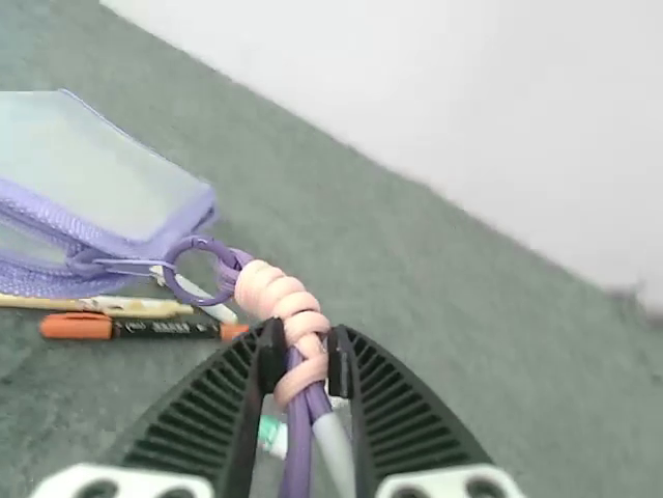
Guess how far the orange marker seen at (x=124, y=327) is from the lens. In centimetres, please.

Looks like 32.3 cm.

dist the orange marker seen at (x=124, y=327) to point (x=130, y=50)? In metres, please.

Approximately 0.306 m.

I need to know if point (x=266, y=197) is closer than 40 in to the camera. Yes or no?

yes

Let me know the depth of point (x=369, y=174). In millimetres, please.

Its depth is about 519 mm.

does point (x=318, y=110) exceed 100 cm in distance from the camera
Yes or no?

no

